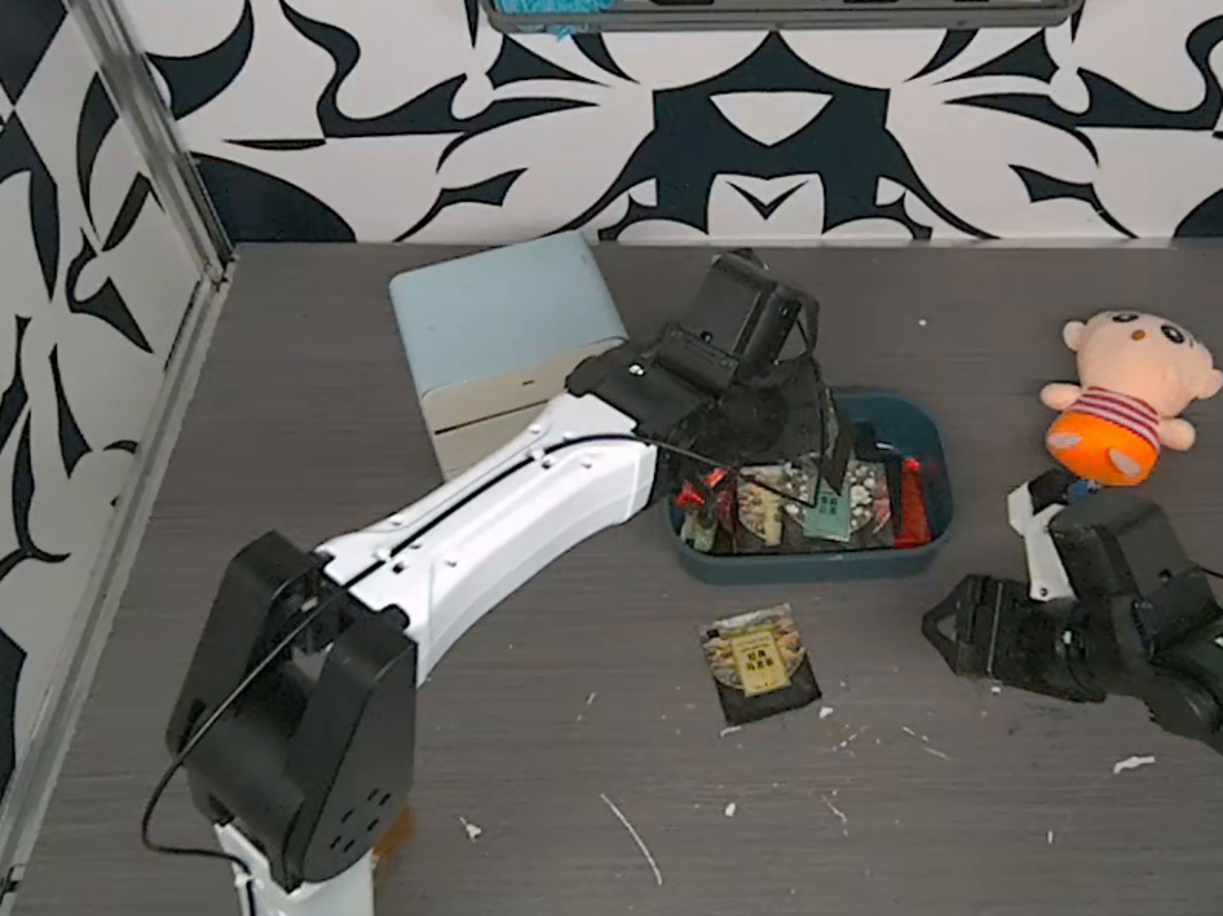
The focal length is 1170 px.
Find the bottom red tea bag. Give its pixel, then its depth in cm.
(912, 532), 99.6 cm
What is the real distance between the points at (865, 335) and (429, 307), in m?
0.471
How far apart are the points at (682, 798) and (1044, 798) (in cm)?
27.0
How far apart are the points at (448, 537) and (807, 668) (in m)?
0.482
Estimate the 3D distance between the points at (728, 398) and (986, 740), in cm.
41.0
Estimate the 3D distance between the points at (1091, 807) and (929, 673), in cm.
15.0
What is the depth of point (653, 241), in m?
1.258
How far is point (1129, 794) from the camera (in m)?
0.876
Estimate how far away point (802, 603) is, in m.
0.963
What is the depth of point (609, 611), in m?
0.955
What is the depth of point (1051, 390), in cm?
104.9
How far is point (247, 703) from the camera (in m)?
0.502
